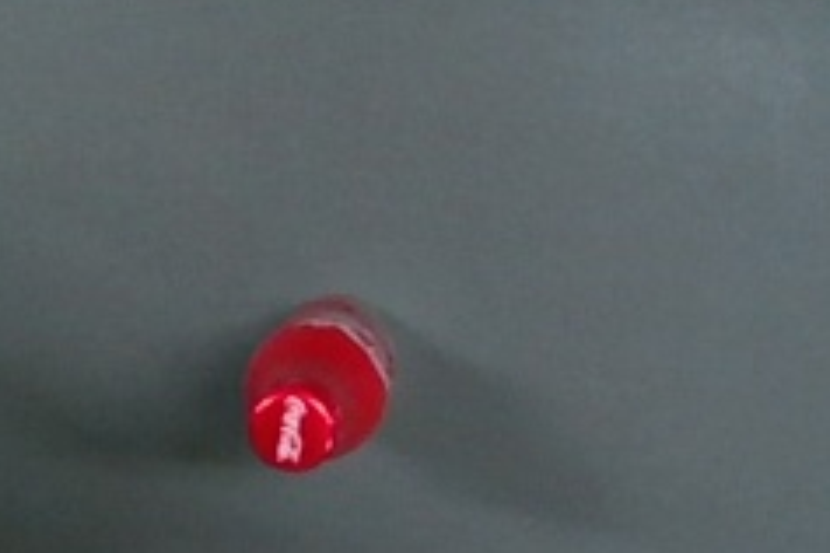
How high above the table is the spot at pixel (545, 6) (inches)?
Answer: 0.0
